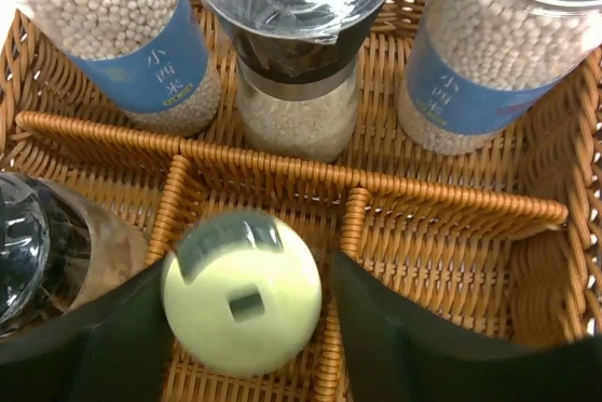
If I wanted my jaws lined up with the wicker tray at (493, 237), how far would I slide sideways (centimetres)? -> right 12.1 centimetres
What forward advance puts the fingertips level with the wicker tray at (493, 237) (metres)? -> 0.047 metres
